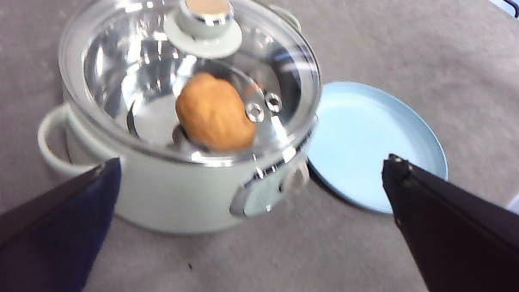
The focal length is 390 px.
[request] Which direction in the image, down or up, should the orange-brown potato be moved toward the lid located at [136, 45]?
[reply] Up
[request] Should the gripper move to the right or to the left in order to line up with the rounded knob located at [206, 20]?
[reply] Left
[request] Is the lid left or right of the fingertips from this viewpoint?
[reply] Left
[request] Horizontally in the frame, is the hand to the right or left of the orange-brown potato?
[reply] Right
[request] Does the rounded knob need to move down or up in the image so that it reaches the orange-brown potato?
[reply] Down
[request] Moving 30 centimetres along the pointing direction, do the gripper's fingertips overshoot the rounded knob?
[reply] Yes
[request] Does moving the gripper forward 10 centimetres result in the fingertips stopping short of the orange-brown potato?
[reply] Yes
